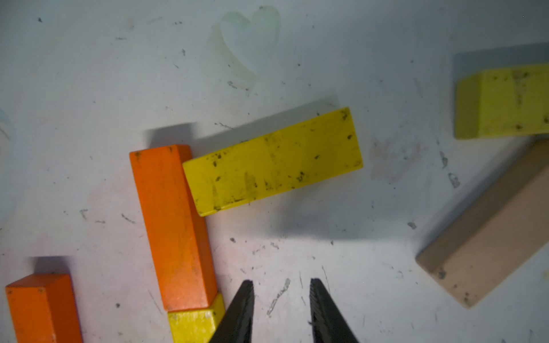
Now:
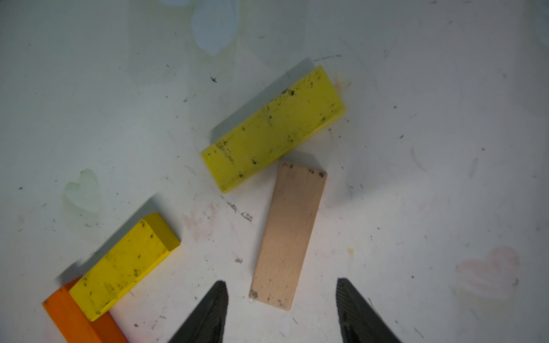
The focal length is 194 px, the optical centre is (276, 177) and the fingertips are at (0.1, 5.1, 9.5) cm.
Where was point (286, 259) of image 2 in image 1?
[506, 253]
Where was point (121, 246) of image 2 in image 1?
[296, 132]
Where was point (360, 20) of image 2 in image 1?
out of view
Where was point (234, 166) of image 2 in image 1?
[518, 111]
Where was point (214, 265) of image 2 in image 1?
[378, 217]
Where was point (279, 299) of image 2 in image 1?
[467, 292]
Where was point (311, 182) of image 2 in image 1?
out of view
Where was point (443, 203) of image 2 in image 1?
out of view
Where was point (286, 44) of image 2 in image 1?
out of view
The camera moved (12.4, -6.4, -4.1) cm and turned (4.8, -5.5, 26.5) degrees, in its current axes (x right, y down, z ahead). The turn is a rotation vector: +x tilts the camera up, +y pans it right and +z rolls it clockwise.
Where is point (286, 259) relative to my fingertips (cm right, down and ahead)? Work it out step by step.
Match in image 1: (506, 253)
Lens distortion: small
Without the rotation = (506, 253) rotated by (-4.8, 5.5, -26.5) degrees = (577, 149)
Disparity in x = 577 − 286 = 291 px
Pixels from centre = 577 − 276 = 301 px
Depth = (focal length × move right − pixels from centre × move ahead) ÷ disparity = (194 × 12.4 − 301 × (-4.1)) ÷ 291 = (2405.6 − (-1234.1)) ÷ 291 = 3639.7 ÷ 291 = 12.5 cm
Right of the camera ≈ 0.6 cm
Down from the camera ≈ 5.0 cm
Offset = (right, down, depth) − fingertips = (0.6, 5.0, 12.5) − (0.1, 5.1, 9.5) = (0.5, -0.1, 3.0) cm
Between the fingers? no
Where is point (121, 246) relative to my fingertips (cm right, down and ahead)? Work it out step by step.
Match in image 1: (296, 132)
Lens distortion: small
Without the rotation = (296, 132) rotated by (-4.8, 5.5, -26.5) degrees = (295, 140)
Disparity in x = 295 − 121 = 174 px
Pixels from centre = 295 − 276 = 19 px
Depth = (focal length × move right − pixels from centre × move ahead) ÷ disparity = (194 × 12.4 − 19 × (-4.1)) ÷ 174 = (2405.6 − (-77.9)) ÷ 174 = 2483.5 ÷ 174 = 14.3 cm
Right of the camera ≈ -11.6 cm
Down from the camera ≈ 4.8 cm
Offset = (right, down, depth) − fingertips = (-11.6, 4.8, 14.3) − (0.1, 5.1, 9.5) = (-11.7, -0.3, 4.8) cm
Between the fingers? no
